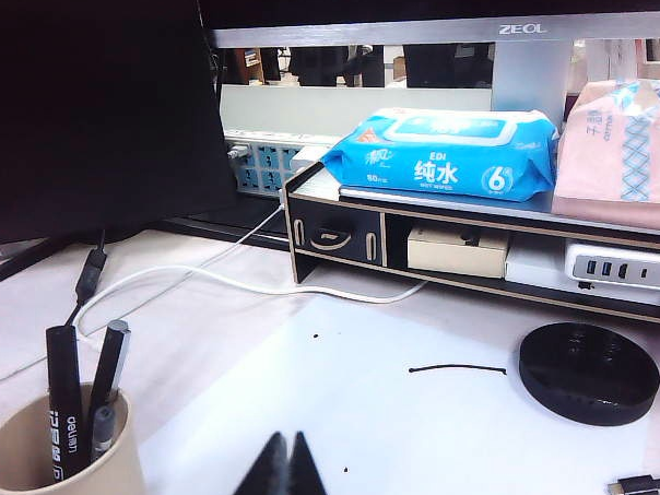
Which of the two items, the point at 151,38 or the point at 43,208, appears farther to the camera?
the point at 43,208

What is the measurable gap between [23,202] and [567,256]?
0.571 meters

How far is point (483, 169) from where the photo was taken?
1.349 ft

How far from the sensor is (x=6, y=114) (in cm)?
52.2

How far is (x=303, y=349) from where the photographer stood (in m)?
0.454

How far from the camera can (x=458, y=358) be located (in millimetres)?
428

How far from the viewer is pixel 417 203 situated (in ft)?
1.454

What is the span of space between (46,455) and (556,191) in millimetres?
379

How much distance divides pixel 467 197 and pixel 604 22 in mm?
167

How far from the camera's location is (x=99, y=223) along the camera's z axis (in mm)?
604

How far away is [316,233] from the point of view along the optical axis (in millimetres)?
503

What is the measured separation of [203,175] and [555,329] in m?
0.415

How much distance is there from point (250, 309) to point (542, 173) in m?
0.306

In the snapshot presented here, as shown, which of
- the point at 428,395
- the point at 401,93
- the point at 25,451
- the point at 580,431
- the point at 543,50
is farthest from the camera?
the point at 401,93

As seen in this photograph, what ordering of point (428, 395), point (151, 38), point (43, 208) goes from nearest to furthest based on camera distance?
point (428, 395)
point (151, 38)
point (43, 208)

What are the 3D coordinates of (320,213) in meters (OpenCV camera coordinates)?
(-0.009, -0.034, 0.493)

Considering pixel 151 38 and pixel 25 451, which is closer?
pixel 25 451

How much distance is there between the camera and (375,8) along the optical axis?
0.447 meters

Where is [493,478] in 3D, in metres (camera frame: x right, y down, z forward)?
(0.107, 0.152, 0.327)

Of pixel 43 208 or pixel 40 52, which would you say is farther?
pixel 43 208

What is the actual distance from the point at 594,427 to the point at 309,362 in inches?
8.88

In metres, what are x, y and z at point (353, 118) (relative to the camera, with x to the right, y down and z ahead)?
(0.032, -0.177, 0.680)

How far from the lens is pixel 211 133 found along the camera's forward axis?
57.2 cm
